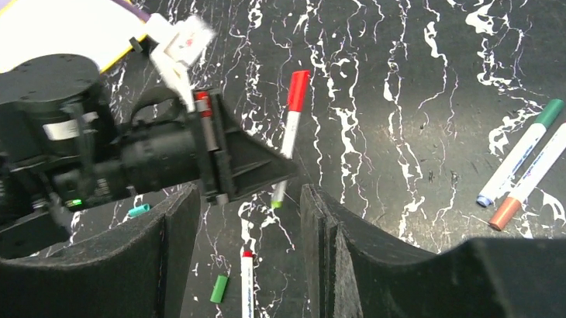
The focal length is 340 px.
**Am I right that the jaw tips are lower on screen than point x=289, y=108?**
Yes.

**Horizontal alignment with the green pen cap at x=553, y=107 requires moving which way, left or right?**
Easy: right.

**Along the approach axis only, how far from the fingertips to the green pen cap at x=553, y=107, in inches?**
Around 5.8 inches to go.

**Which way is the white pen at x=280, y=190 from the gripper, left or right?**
Hmm, right.

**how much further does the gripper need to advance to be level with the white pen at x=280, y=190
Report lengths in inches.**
It's 4.6 inches.

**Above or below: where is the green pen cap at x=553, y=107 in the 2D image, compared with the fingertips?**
In the 2D image, the green pen cap at x=553, y=107 is above the fingertips.

